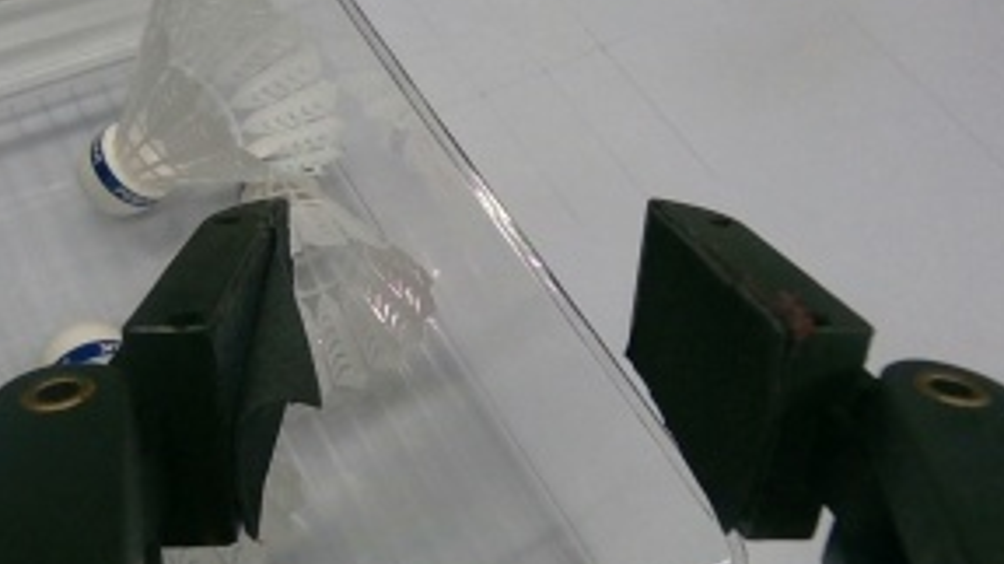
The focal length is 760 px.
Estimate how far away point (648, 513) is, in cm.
22.9
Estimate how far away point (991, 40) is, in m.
0.348
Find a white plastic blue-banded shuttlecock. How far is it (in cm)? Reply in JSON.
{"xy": [211, 141], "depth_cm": 19.3}
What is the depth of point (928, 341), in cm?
27.0
